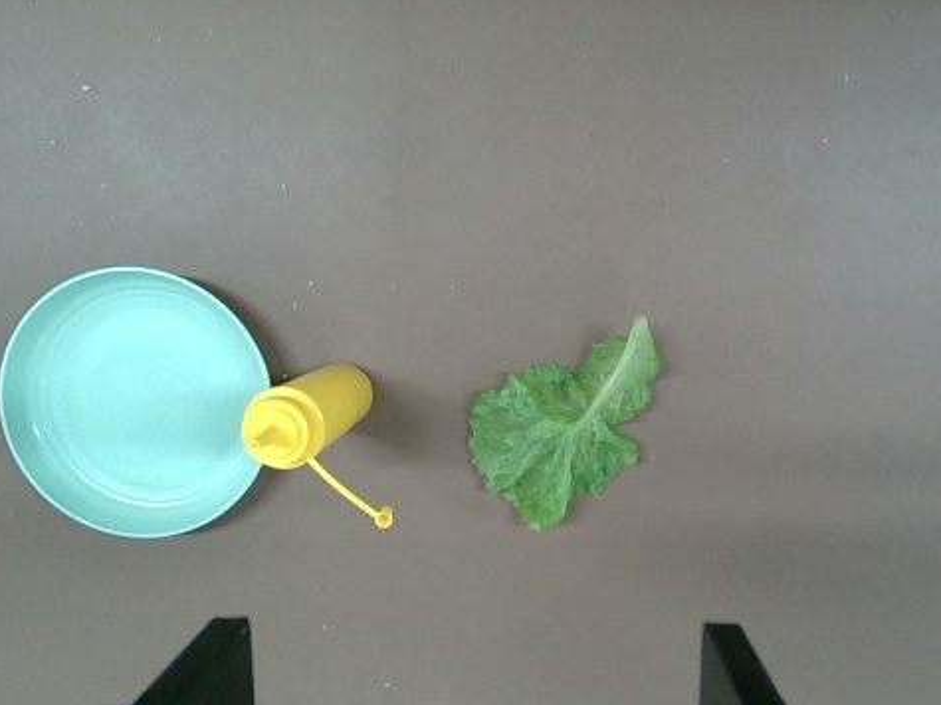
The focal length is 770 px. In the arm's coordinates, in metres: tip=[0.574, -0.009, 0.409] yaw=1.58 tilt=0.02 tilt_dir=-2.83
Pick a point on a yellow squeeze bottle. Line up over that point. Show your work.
Yellow squeeze bottle: pixel (294, 418)
Spot straight below the gripper: (518, 393)
Gap right in the image ≈ -0.121 m
Gap up in the image ≈ 0.005 m (measured in the arm's xy plane; from this camera angle, the point appears below the landing spot)
Image right, in the arm's axes = (cos(yaw), sin(yaw)) = (cos(1.58), sin(1.58)) = (-0.009, 1.000)
Image up, in the arm's axes = (-sin(yaw), cos(yaw)) = (-1.000, -0.009)
Move = gap right × image right + gap up × image up = -0.121 × (-0.009, 1.000) + 0.005 × (-1.000, -0.009) = (-0.004, -0.121) m
Target = tip + move = (0.574, -0.009) + (-0.004, -0.121) = (0.570, -0.130) m
Distance to move = √((-0.004)² + (-0.121)²) = 0.121 m
Lined up before moving (within 0.02 m)? 0.121 ≥ 0.02, so no
